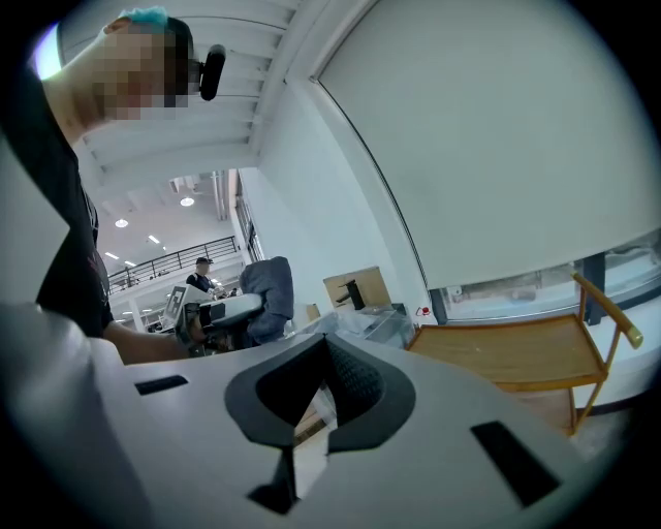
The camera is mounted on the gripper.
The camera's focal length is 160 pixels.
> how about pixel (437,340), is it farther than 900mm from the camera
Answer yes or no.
No.
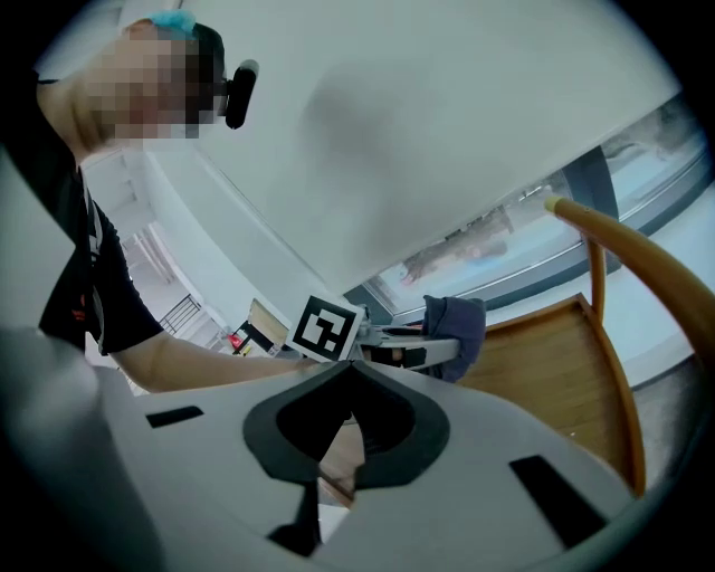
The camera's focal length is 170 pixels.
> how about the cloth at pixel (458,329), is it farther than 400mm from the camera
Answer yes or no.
No.
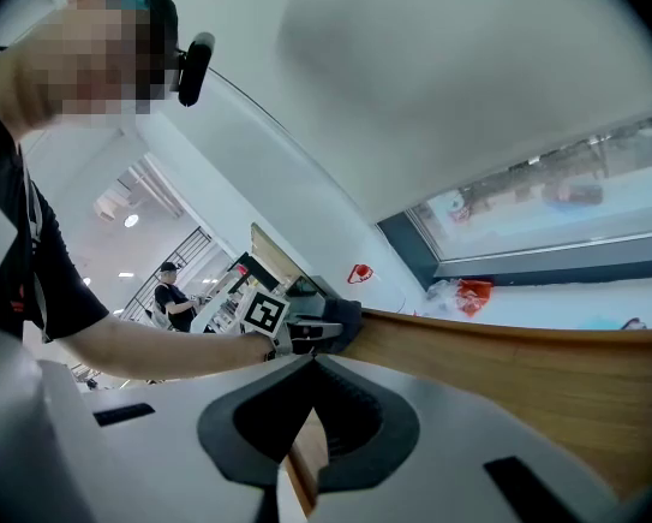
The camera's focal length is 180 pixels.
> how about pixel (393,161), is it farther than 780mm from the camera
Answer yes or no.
No.
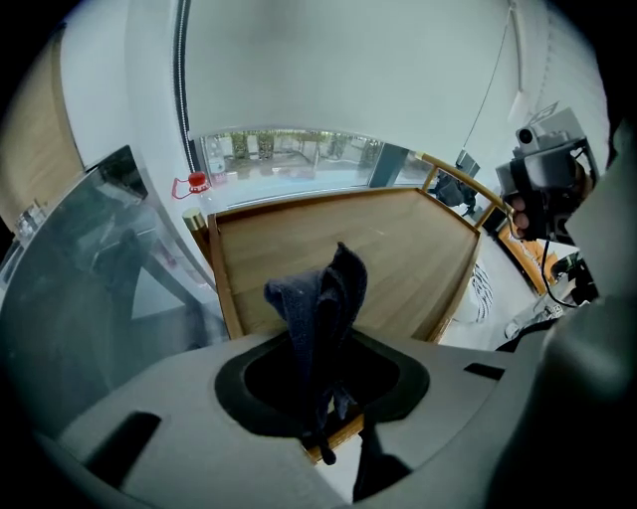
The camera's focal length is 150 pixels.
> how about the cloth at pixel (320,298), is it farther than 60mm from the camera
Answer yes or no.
Yes.
